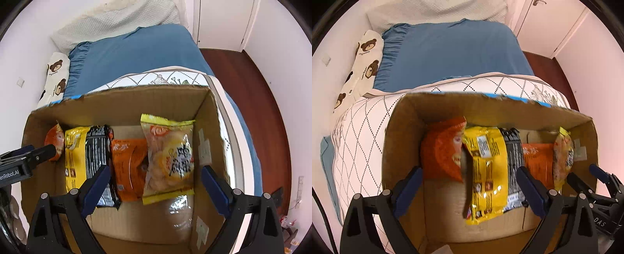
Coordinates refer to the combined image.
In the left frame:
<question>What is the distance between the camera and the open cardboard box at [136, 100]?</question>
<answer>Approximately 13.9 centimeters</answer>
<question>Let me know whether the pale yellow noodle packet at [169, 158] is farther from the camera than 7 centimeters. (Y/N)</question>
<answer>Y</answer>
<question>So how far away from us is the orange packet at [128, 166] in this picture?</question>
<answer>Approximately 17.7 centimeters</answer>
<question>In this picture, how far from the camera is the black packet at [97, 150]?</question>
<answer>Approximately 18.4 centimeters</answer>
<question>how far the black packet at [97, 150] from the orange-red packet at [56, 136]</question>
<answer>Approximately 10.8 centimeters</answer>
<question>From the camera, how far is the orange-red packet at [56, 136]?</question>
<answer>Approximately 18.0 centimeters</answer>
